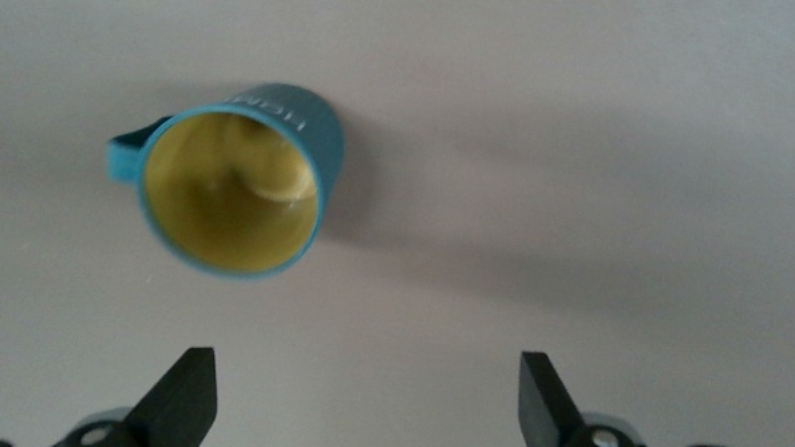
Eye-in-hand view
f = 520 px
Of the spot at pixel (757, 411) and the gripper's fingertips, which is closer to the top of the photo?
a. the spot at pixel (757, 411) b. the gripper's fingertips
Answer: b
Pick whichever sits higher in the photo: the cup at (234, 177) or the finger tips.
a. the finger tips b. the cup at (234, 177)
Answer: b
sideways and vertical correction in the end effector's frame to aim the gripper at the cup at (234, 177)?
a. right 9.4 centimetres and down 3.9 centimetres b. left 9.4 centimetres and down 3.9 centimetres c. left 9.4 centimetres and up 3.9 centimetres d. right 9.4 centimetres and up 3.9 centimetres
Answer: c
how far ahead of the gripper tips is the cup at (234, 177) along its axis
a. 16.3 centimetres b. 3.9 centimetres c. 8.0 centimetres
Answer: a
